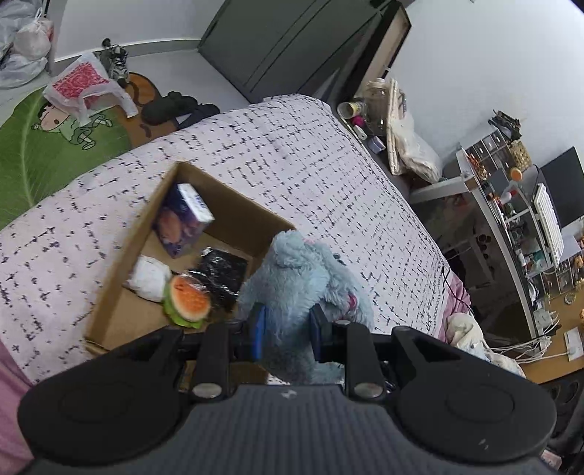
Give a pixel on a bed, and its distance along the optical axis in inches. Write "n/a" for anything that's not in the picture.
[327, 175], 22.3 inches
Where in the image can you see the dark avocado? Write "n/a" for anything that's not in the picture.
n/a
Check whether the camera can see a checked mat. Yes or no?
No
